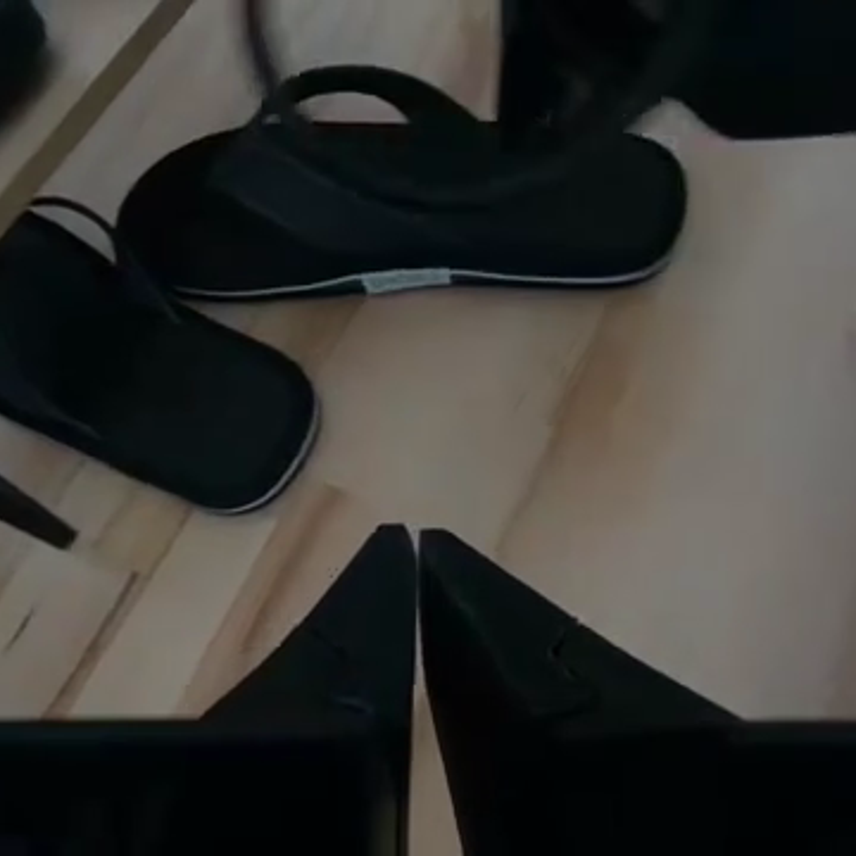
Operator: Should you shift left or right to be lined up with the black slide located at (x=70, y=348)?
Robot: Left.
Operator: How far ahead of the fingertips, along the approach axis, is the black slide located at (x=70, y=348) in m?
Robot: 0.288 m.
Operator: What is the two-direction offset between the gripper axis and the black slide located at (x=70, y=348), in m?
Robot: 0.151 m left and 0.037 m down.
